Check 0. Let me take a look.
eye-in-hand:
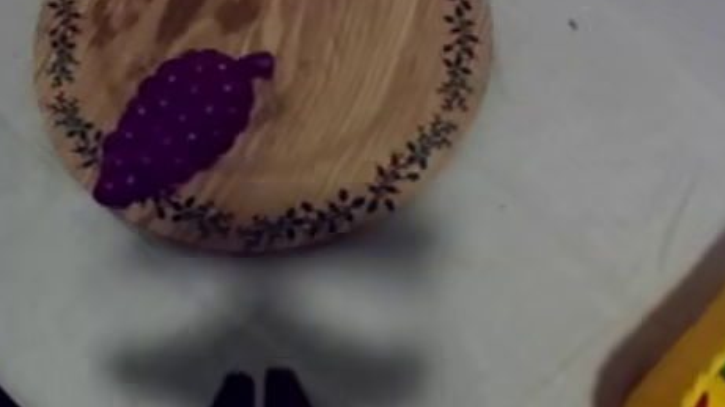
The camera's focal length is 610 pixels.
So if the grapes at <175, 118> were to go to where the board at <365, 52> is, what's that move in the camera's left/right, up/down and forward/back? right: 0.113m, up: 0.053m, forward: 0.040m
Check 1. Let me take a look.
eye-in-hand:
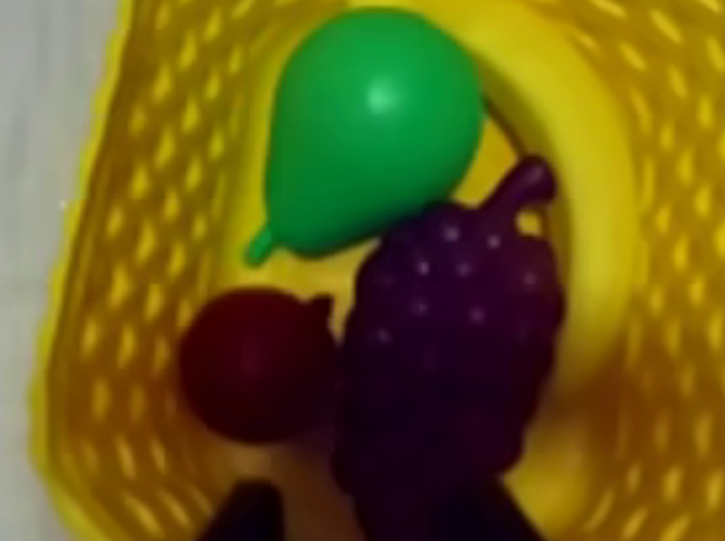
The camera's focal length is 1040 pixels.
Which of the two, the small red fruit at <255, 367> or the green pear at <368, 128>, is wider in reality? the green pear
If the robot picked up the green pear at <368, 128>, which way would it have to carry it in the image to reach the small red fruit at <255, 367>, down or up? down
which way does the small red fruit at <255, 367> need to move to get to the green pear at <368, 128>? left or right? right
